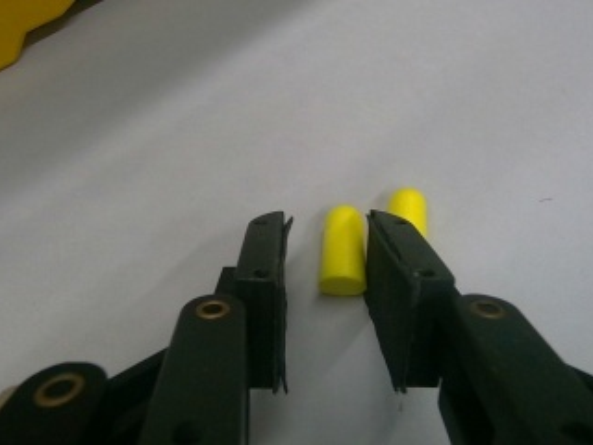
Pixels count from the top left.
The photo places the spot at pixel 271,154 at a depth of 13.3 centimeters.
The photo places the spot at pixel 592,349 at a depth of 10.7 centimeters.
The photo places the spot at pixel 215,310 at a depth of 7.0 centimeters.
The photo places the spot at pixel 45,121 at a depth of 13.7 centimeters.
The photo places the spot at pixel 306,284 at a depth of 11.2 centimeters.
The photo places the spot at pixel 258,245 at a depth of 8.3 centimeters.
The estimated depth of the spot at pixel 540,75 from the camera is 15.5 centimeters.
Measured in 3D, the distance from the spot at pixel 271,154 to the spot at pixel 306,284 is 4.6 centimeters.
